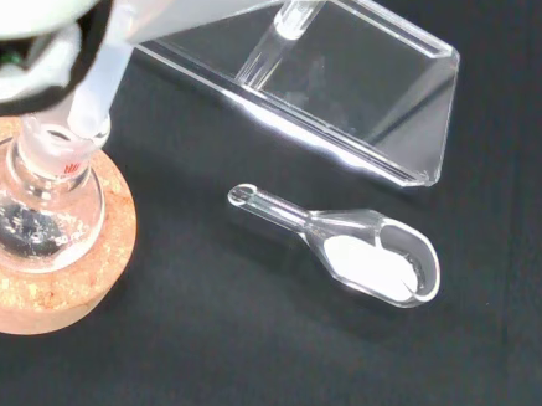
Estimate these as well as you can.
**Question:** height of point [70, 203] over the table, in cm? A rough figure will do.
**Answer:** 5

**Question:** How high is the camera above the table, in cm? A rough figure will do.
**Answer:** 28

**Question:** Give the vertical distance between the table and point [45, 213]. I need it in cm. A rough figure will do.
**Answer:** 4

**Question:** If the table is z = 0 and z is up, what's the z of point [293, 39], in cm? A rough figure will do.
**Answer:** 0

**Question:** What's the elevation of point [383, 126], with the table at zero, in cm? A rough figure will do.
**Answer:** 0

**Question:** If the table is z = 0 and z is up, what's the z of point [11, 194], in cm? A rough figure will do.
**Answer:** 5

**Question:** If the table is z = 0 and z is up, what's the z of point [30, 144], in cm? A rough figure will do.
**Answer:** 8

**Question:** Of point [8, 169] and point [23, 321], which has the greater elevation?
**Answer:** point [8, 169]

